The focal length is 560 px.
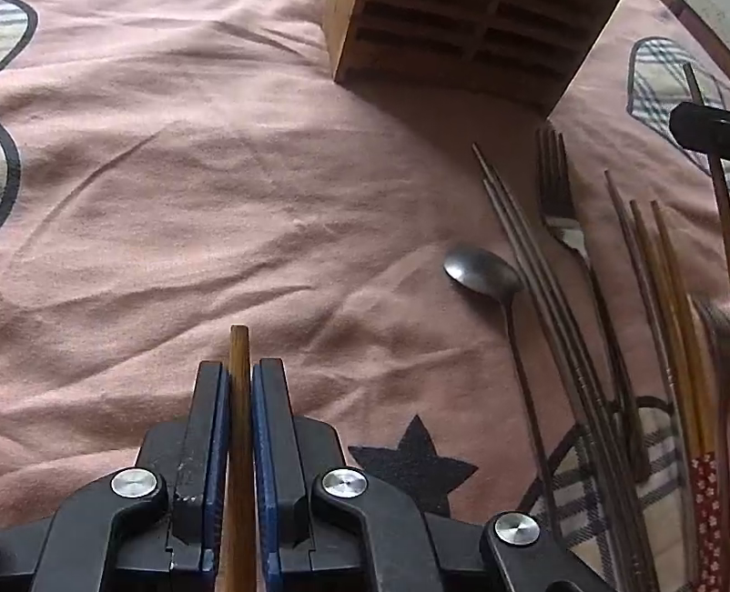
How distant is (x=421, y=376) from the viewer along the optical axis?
0.202 meters

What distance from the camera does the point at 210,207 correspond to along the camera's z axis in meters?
0.208

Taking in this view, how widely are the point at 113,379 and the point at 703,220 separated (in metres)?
0.356

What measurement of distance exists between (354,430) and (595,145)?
0.807 ft

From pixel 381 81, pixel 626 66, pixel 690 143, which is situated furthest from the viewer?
pixel 626 66

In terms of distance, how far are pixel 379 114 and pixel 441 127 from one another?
3.5 centimetres

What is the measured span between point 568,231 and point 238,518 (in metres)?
0.218

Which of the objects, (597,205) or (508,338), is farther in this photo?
(597,205)

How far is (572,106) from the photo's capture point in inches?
13.38

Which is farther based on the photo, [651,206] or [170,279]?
[651,206]

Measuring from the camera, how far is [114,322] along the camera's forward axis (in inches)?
6.73

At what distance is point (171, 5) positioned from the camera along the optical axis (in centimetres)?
26.7

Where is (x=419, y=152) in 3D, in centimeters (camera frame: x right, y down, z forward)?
(2.7, -6.8, 26.5)

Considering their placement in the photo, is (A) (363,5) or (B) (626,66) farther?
(B) (626,66)

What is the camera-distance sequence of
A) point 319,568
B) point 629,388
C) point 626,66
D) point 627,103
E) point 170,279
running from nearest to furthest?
1. point 319,568
2. point 170,279
3. point 629,388
4. point 627,103
5. point 626,66

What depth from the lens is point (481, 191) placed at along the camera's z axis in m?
0.265

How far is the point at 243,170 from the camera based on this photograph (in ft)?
0.729

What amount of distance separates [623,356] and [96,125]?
0.256 metres

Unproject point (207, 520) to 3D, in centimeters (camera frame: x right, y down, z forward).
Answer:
(-2.0, 3.2, 7.1)

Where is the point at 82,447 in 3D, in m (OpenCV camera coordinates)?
(-0.081, 0.048, 0.148)

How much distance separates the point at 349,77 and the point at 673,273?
207 millimetres

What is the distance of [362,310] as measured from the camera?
0.207m

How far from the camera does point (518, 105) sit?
0.314m
